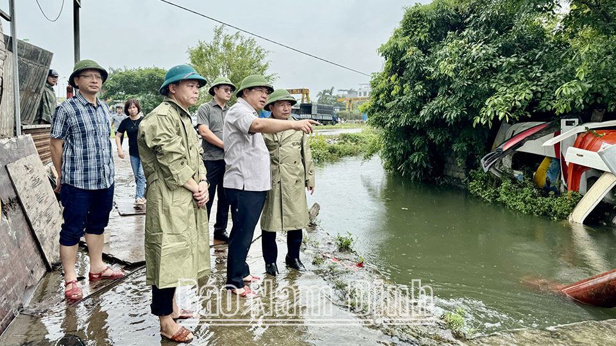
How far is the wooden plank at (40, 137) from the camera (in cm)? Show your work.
Edge pixels: (27, 133), (49, 133)
Physical size ≈ 30.7 cm
Size in pixels = 49 − 27 = 22 px
Focal length ≈ 410 px
Depth = focal length × physical size ÷ size in pixels = 410 × 30.7 ÷ 22 = 572.1 cm
